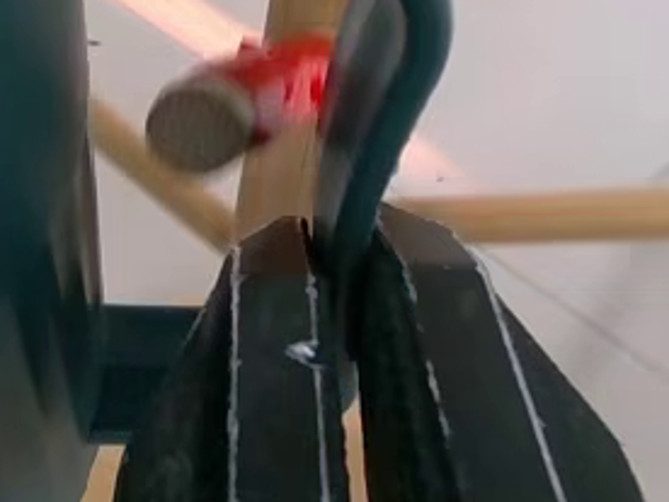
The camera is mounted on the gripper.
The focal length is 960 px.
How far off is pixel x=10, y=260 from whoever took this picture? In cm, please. It's 7.5 cm away.
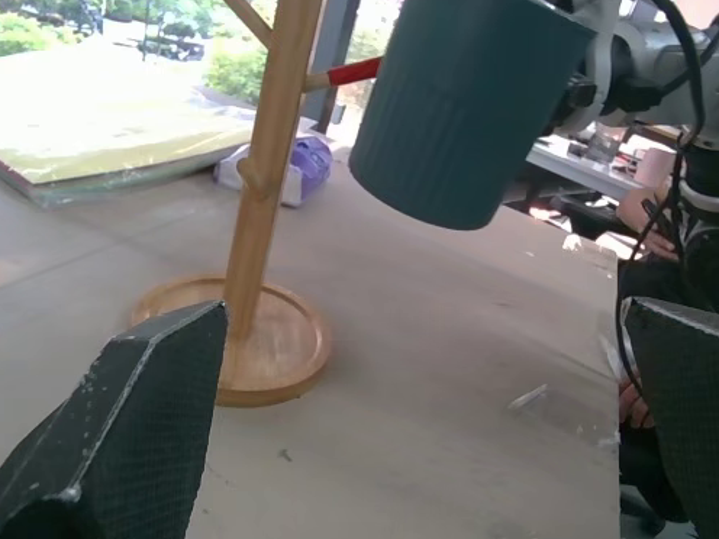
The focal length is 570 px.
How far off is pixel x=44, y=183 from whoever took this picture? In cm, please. It's 45.6 cm away.
